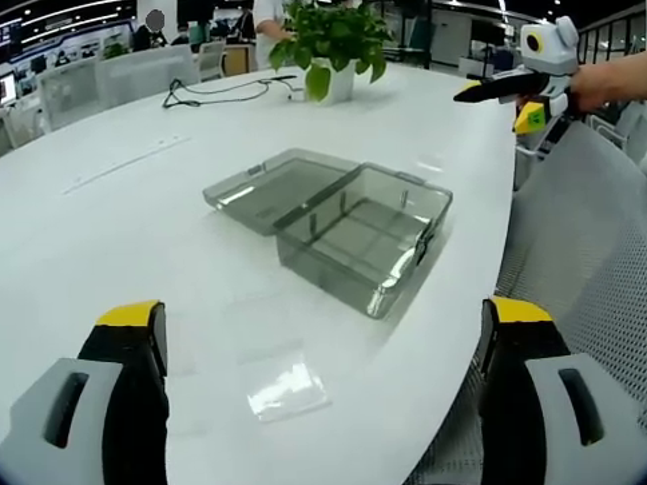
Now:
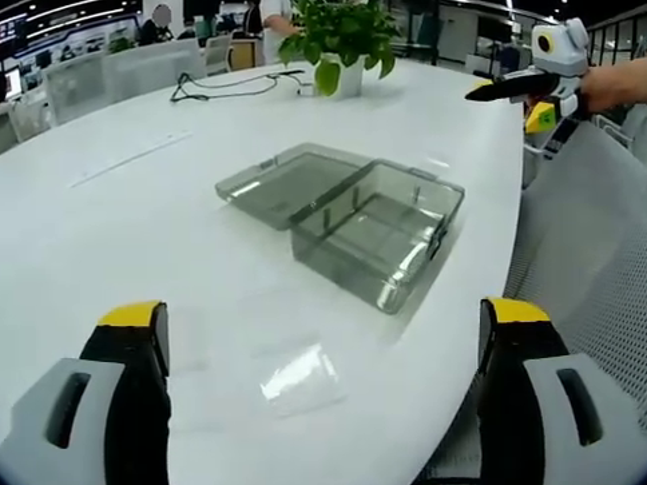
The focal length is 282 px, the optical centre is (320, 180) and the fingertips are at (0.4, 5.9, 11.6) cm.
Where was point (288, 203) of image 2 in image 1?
[273, 209]
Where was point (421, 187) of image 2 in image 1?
[409, 191]
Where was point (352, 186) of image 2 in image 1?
[339, 190]
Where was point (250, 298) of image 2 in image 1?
[238, 304]
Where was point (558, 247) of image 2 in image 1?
[549, 249]
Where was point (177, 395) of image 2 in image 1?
[175, 396]
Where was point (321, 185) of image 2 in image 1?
[308, 190]
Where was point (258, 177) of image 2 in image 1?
[246, 183]
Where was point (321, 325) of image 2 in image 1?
[307, 331]
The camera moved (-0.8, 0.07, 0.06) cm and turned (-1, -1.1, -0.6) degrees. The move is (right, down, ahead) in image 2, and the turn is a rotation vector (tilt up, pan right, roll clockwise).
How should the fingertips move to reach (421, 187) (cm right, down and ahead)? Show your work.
Same point in image 1: (409, 191)
Lens distortion: small
Corrected for the turn = (409, 191) rotated by (1, 1.1, 0.6) degrees = (415, 187)
Parallax in x = 415 - 421 = -6 px, too small to triangulate
Depth by eye ~ 30.8 cm
Right of the camera ~ 11.6 cm
Down from the camera ~ 0.9 cm
From the fingertips = (right, down, depth) - fingertips = (11.6, 0.9, 30.8) - (0.4, 5.9, 11.6) = (11.2, -5.0, 19.2) cm
Between the fingers? no
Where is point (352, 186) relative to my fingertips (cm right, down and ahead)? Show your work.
Same point in image 1: (339, 190)
Lens distortion: small
Corrected for the turn = (339, 190) rotated by (1, 1.1, 0.6) degrees = (344, 185)
Parallax in x = 344 - 352 = -8 px, too small to triangulate
Depth by eye ~ 30.6 cm
Right of the camera = (x - centre x) * depth / focal length = (352 - 320) * 30.6 / 282 = 3.5 cm
Down from the camera = (y - centre y) * depth / focal length = (186 - 180) * 30.6 / 282 = 0.7 cm
From the fingertips = (right, down, depth) - fingertips = (3.5, 0.7, 30.6) - (0.4, 5.9, 11.6) = (3.1, -5.2, 19.0) cm
Between the fingers? no
